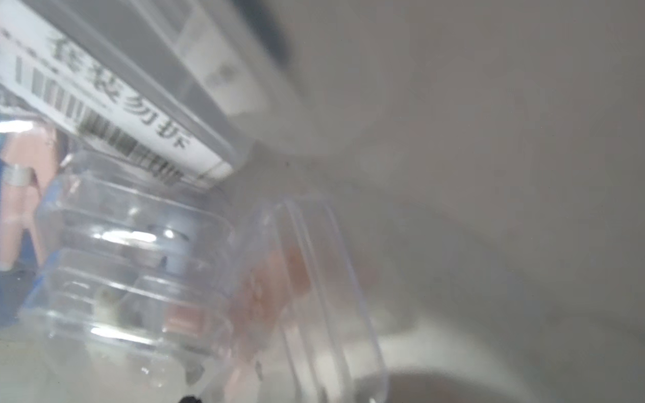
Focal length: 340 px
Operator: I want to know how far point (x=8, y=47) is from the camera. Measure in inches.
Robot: It's 2.2 in away.
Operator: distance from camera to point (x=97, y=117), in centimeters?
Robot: 6.6 cm, roughly.
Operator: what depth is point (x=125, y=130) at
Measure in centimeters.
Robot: 7.0 cm, roughly.
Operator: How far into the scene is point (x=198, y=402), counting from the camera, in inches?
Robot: Maybe 3.3 in.
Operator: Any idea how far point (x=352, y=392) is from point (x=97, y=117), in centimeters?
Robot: Roughly 8.8 cm in a straight line.
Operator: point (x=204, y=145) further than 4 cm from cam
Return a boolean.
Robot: true
